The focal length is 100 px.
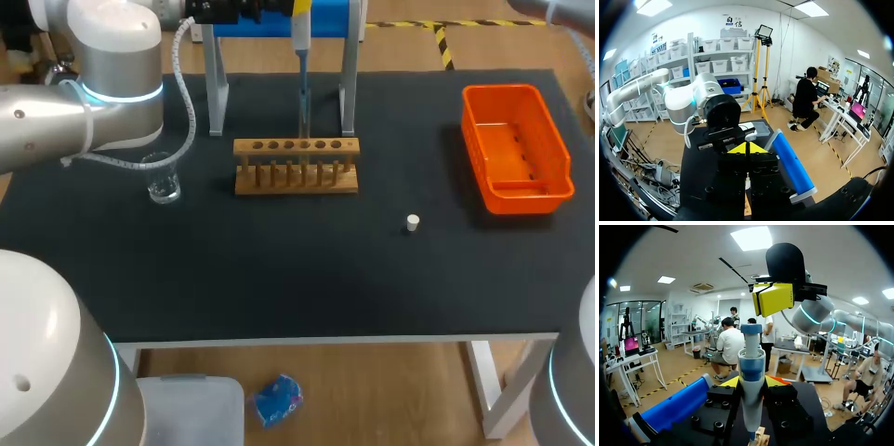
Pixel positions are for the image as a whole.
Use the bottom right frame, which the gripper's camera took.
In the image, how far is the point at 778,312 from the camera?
4953 millimetres

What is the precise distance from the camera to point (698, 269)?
74.60 inches

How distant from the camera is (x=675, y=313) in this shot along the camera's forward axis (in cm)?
329.1

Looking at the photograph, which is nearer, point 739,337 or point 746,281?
point 739,337

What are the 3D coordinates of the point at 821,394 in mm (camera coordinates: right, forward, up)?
(1365, 1310, -1064)

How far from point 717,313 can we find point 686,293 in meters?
2.724

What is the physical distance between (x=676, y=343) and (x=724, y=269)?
3536mm

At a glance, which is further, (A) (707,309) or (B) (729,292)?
(A) (707,309)

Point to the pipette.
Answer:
(751,377)

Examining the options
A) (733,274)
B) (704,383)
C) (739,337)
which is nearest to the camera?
(704,383)

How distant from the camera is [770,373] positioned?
2278 millimetres

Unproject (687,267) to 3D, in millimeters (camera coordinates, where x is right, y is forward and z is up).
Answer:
(-1654, 1601, 1907)

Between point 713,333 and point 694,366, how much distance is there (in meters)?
1.168

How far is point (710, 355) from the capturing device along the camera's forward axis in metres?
2.639

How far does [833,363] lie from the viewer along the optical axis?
2.724 meters

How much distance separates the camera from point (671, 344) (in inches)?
120.43

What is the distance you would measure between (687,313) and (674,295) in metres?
1.264

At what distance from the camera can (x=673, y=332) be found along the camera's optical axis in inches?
128.77
